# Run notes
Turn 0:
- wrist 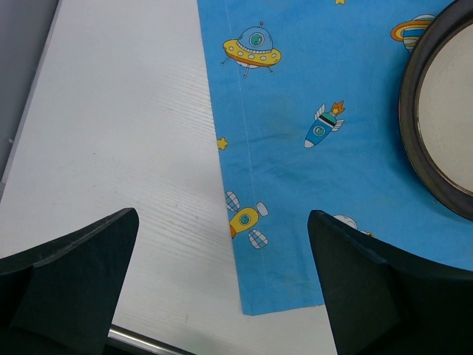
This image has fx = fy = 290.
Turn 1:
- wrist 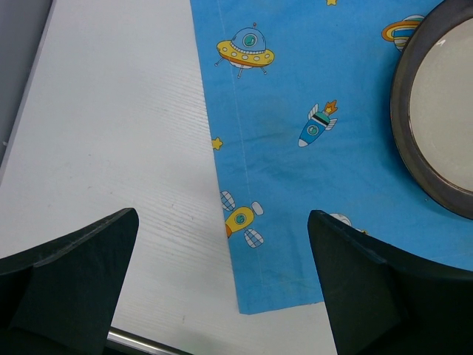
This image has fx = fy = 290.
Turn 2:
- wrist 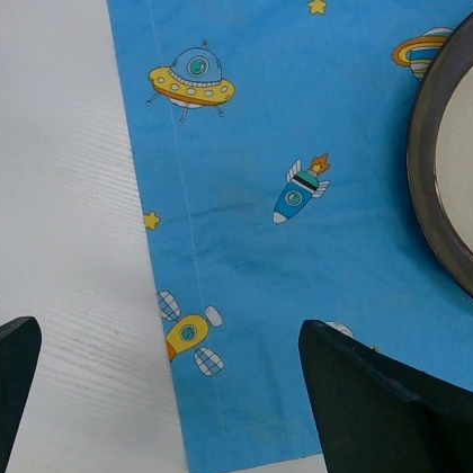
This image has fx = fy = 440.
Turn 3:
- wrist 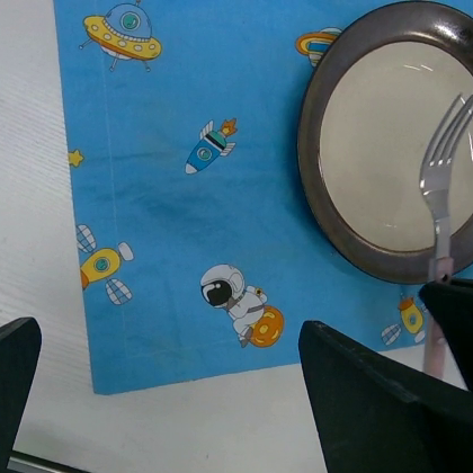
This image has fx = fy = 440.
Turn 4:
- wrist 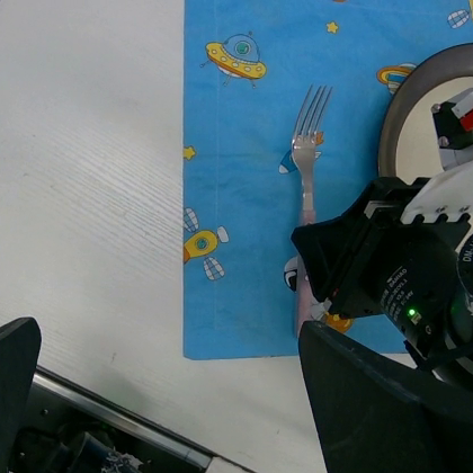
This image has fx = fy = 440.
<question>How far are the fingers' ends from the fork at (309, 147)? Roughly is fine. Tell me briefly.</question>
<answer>roughly 31 centimetres</answer>
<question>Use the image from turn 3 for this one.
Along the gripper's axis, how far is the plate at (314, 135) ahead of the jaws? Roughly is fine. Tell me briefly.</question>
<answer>About 22 centimetres.</answer>
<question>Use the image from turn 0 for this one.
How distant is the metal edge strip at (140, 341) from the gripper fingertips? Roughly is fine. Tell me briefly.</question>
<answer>Close to 24 centimetres.</answer>
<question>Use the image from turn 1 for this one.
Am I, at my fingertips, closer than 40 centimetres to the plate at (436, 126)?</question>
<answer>yes</answer>
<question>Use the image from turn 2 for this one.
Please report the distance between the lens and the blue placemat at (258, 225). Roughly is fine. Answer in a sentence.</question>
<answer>I'd estimate 30 centimetres.</answer>
